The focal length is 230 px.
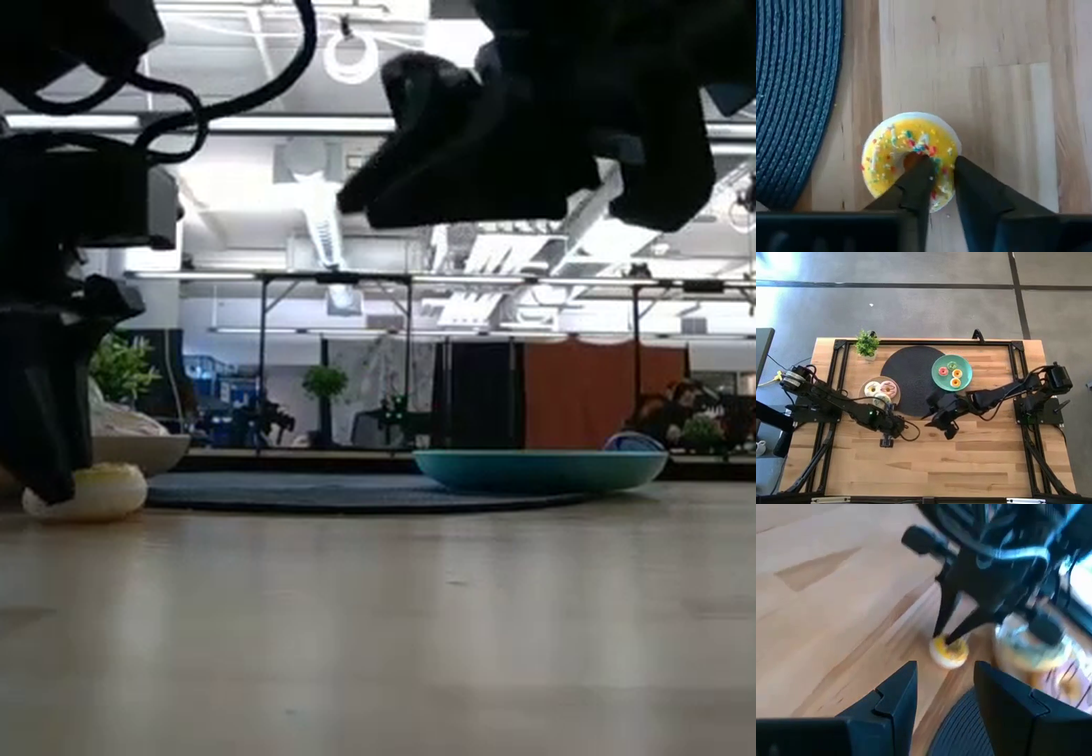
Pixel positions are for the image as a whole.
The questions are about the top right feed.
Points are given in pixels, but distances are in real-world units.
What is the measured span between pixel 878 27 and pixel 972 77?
62 mm

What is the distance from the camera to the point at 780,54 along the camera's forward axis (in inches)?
5.42

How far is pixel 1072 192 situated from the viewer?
0.11 meters

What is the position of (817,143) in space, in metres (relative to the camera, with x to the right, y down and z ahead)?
(-0.062, 0.010, 0.131)

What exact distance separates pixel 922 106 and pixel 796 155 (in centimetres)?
7.9

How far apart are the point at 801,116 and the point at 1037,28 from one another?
14.1 cm

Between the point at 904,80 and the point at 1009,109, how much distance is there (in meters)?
0.06

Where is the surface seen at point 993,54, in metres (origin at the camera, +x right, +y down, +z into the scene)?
(0.038, -0.039, 0.123)

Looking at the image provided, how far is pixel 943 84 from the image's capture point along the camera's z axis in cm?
12.6

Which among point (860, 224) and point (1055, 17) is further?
point (1055, 17)

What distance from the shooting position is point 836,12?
133mm

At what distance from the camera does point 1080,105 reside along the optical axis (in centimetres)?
11.6

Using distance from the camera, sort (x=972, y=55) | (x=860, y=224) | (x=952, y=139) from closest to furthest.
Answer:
(x=860, y=224)
(x=952, y=139)
(x=972, y=55)

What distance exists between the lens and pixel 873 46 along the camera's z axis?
132mm

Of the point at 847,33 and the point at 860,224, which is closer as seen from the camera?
the point at 860,224

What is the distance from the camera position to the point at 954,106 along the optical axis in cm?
12.4

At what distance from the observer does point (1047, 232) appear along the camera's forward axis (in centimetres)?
4.2

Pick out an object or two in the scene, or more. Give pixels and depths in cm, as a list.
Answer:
- dark round mat [763, 91]: 13.7 cm
- yellow donut [903, 155]: 10.7 cm
- bare wooden table [1016, 105]: 12.0 cm
